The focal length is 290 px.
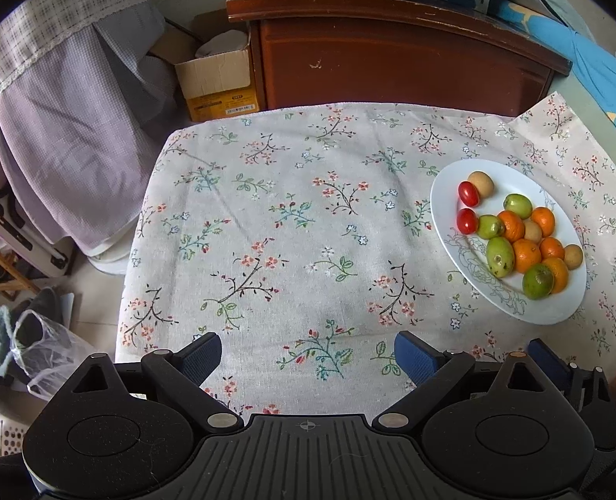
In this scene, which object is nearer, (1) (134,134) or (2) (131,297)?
(2) (131,297)

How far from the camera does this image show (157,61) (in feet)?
1.195

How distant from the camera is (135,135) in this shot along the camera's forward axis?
1.283ft

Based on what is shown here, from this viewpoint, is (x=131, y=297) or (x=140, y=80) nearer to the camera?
(x=131, y=297)

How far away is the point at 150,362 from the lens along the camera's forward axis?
0.273 feet

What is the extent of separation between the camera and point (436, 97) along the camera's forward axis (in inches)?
13.74

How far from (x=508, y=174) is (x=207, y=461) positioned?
38.8cm

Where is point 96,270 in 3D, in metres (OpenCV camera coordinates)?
(-0.551, 0.047, 0.615)

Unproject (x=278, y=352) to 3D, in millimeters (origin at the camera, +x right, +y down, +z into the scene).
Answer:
(-21, 72, 195)

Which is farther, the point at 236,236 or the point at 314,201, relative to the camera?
the point at 314,201

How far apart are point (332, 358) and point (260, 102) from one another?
1.084ft

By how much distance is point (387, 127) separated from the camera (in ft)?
1.095

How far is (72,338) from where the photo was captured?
1.286ft

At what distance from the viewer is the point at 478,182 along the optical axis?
26.0 cm

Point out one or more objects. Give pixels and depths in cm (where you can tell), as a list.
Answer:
- flowered tablecloth [292,245]: 24.9 cm
- plastic bag [38,346]
- cardboard box [217,79]: 41.4 cm
- white oval plate [558,312]: 19.1 cm
- dark wooden cabinet [402,57]: 29.7 cm

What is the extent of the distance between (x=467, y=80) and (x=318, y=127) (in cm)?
23.2

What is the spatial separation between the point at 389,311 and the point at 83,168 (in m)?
0.518

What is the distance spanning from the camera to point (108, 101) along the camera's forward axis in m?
0.326
